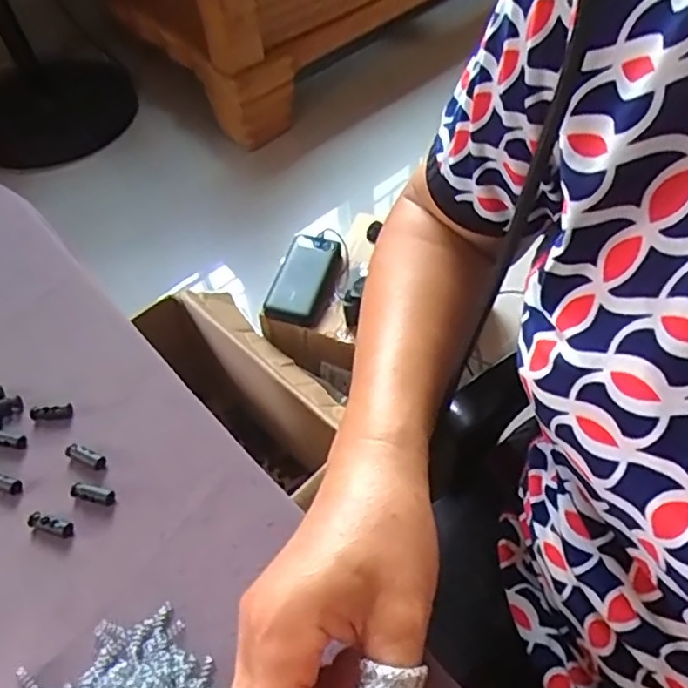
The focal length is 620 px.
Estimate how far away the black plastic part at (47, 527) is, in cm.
34.5
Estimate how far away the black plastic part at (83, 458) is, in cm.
36.8
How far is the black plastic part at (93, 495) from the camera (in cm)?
35.3
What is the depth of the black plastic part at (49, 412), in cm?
38.9
